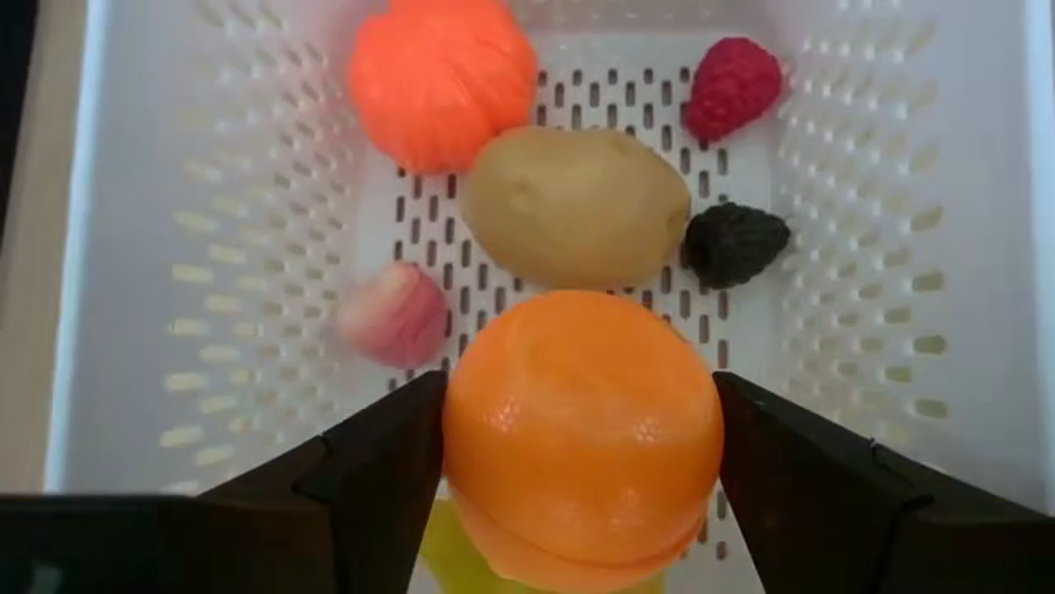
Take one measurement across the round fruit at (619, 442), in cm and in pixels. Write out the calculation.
Actual size ≈ 4.5 cm
Endpoints: (444, 442), (721, 442)
Size in pixels = 721 - 444 = 277 px
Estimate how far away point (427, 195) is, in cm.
16.8
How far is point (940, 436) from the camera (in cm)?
9.0
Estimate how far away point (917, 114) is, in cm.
9.8
